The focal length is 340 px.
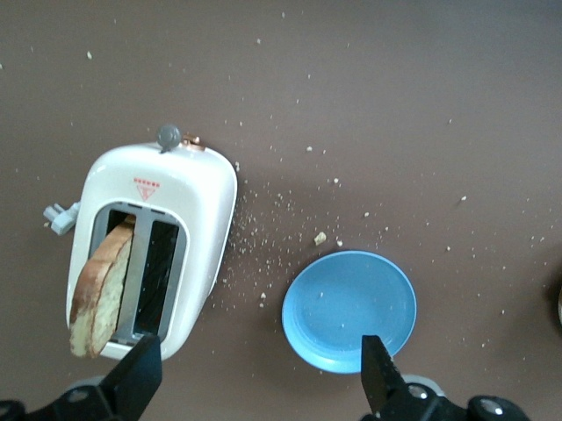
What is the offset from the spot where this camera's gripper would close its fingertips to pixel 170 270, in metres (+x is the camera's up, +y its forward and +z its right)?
(0.007, 0.171, -0.102)

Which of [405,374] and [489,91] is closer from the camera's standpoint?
[489,91]

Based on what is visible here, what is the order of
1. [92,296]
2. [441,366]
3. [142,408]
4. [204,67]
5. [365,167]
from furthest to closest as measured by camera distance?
1. [441,366]
2. [365,167]
3. [204,67]
4. [92,296]
5. [142,408]

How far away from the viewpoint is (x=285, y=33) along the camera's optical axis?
43.1cm

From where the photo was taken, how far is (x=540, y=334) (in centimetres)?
54.1

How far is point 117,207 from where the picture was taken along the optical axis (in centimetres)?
31.7

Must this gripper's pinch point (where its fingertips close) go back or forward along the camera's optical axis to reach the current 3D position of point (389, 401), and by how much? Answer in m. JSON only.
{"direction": "back", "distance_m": 0.063}

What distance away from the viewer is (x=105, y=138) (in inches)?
17.83

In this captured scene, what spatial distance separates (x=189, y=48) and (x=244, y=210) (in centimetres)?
22.2

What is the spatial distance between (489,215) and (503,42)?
23.3cm

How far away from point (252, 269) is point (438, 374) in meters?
0.355

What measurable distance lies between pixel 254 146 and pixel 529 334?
52.5 cm

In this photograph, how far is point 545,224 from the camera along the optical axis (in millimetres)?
498

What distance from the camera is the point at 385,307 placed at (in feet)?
1.684

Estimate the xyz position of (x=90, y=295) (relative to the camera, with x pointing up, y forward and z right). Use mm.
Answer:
(-63, 263, -151)

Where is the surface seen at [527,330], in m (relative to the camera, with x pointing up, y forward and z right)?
(-0.185, 0.538, 0.388)

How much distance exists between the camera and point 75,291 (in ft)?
0.856

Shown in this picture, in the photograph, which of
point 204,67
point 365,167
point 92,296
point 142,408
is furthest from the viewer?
point 365,167

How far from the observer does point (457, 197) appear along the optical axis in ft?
1.594

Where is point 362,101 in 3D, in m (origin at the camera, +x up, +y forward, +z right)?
(0.151, 0.452, 0.104)

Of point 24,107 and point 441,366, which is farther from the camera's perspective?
point 441,366

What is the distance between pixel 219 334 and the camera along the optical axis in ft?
1.726

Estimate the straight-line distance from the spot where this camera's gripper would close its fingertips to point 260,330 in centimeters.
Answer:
38.1

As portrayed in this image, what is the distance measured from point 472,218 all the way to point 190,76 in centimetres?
44.2

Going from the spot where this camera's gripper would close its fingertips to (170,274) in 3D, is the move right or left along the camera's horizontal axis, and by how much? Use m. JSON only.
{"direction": "left", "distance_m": 0.101}

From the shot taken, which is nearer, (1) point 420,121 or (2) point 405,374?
(1) point 420,121

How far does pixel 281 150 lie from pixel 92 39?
0.905 ft
